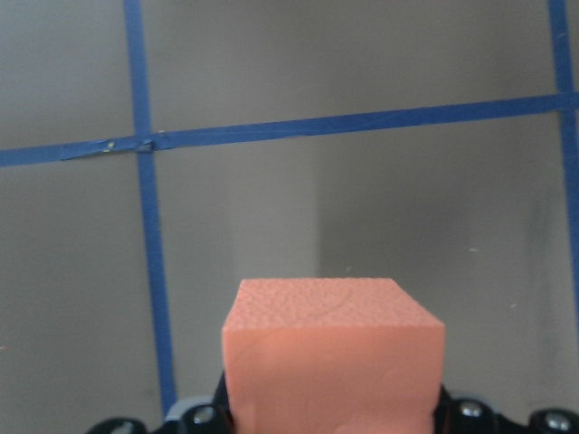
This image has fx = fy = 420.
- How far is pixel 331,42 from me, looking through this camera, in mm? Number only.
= 241
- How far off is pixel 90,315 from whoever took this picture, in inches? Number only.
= 9.8
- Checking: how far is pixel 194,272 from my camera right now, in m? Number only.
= 0.246
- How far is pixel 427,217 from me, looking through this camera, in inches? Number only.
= 9.5
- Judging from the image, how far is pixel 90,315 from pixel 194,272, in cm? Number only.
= 6.8
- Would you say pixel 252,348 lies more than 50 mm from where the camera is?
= yes
